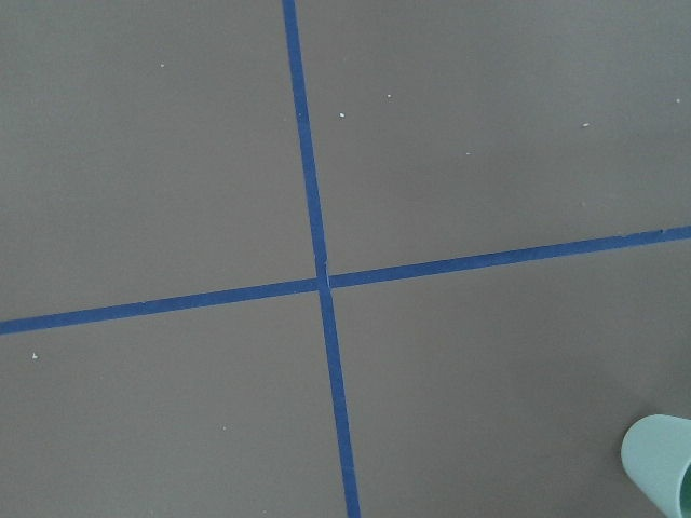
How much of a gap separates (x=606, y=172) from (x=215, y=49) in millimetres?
316

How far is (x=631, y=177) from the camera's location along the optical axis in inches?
15.22

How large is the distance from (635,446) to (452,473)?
0.437ft

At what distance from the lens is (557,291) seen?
1.257ft

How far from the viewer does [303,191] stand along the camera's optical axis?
384 mm

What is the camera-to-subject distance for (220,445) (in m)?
0.376

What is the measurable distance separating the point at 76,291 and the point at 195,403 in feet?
0.407

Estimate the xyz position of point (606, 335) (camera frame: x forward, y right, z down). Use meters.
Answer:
(0.382, 0.199, 0.057)

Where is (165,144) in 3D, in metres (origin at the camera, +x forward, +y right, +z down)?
(0.383, -0.138, -0.090)

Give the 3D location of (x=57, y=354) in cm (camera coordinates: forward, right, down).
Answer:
(37.8, -21.7, 7.1)

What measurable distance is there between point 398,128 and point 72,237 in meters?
0.262

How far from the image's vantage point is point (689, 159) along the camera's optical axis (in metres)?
0.387

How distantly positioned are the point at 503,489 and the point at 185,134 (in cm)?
36.2

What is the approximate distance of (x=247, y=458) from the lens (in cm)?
37.6

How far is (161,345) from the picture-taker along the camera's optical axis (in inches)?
14.91

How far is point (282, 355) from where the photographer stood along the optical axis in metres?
0.379

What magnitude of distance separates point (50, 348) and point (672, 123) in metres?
0.508

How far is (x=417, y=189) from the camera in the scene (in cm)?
38.5
